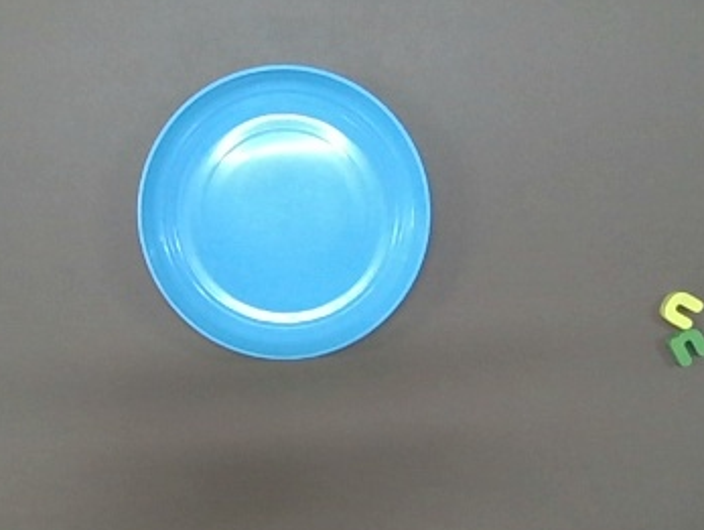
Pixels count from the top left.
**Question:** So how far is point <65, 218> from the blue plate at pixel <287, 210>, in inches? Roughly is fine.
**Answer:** roughly 6 inches

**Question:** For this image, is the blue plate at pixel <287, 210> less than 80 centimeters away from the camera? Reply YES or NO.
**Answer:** YES

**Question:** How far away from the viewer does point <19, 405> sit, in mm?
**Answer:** roughly 554 millimeters

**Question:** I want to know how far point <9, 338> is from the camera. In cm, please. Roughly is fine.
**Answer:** roughly 55 centimeters

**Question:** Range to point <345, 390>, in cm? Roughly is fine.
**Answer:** roughly 57 centimeters

